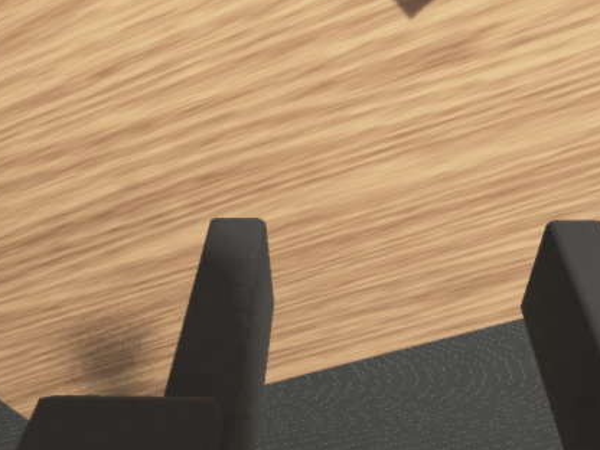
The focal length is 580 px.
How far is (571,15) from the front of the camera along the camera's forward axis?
13.37 inches

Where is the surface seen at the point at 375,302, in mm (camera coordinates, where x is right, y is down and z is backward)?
(68, 69, -514)

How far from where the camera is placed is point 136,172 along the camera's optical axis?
42.4 centimetres

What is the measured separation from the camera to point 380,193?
1.421 feet

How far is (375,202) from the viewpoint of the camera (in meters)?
0.439

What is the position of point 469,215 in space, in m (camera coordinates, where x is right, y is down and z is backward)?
(0.133, -0.007, -0.445)

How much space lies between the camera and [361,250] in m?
0.472

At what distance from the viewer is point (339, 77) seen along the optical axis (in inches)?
14.59

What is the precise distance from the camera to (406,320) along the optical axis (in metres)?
0.530

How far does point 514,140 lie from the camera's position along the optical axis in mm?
399

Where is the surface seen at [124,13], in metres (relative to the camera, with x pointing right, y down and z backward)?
(-0.104, -0.126, -0.347)

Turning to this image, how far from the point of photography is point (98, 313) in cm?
52.9
